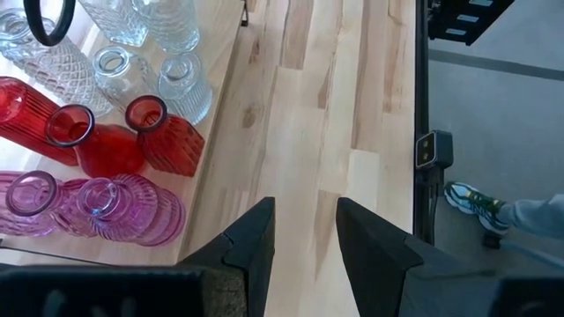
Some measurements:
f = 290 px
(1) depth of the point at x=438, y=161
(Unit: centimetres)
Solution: 36.4 cm or so.
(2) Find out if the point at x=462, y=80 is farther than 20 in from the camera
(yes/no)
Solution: Yes.
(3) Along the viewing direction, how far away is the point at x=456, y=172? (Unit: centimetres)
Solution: I'd say 134.0 cm.
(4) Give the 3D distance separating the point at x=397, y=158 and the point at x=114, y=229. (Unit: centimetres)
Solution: About 36.4 cm.
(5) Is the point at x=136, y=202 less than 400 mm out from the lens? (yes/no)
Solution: Yes.
